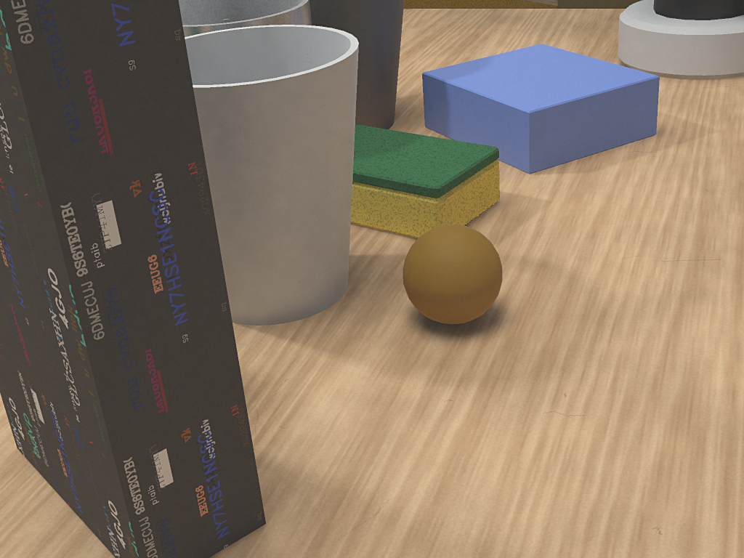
Which is further into the scene, the sponge located at (420, 181) or the cup located at (279, 163)? Answer in a sentence.
When the sponge located at (420, 181) and the cup located at (279, 163) are compared by camera distance, the farther is the sponge.
How much is the distance from the ball located at (453, 274) to the sponge located at (420, 181) (cm)? Answer in a sentence.
Going straight from the ball located at (453, 274) to the sponge located at (420, 181) covers 9.5 centimetres.
Where along the depth axis is point (641, 83), counting from the camera (cm)? Answer in a sentence.
The photo places point (641, 83) at a depth of 54.4 centimetres.
Is the camera closer to the ball located at (453, 274) than to point (53, 541)? (Y/N)
N
